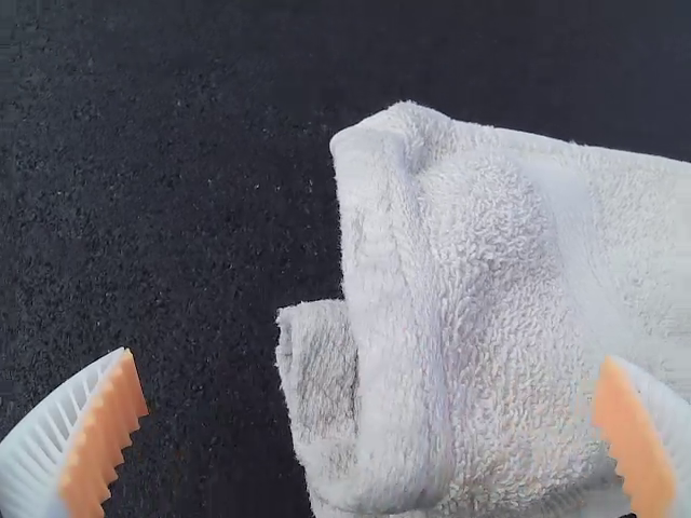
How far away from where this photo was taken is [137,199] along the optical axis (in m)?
0.157

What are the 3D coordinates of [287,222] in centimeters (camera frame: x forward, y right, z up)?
(16.4, -2.3, 1.3)

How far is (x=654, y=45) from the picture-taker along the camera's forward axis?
0.226 metres

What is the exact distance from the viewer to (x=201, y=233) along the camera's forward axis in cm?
15.8

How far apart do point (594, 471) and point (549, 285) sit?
54 mm

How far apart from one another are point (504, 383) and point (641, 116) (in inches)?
5.20

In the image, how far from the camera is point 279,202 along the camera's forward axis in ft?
0.542

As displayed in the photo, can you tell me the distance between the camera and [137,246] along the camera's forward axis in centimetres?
15.3

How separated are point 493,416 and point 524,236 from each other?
5.2 centimetres

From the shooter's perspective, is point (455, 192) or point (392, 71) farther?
point (392, 71)

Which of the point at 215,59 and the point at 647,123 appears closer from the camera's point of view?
the point at 215,59

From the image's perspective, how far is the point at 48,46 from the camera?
0.163 metres

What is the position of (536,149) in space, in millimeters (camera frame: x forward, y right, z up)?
(183, 53, 39)

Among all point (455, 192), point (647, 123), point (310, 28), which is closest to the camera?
point (455, 192)

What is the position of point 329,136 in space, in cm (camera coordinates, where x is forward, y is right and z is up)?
(17.4, -1.3, 4.0)

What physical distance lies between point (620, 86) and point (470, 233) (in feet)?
0.367

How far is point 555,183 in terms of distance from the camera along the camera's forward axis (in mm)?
179

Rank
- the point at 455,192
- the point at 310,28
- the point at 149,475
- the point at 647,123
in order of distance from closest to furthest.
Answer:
the point at 149,475 < the point at 455,192 < the point at 310,28 < the point at 647,123

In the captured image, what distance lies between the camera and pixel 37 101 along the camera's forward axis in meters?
0.157

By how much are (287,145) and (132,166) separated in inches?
1.85

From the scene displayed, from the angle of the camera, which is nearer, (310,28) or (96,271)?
(96,271)

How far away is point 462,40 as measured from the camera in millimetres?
197

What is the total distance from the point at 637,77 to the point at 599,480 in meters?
0.164
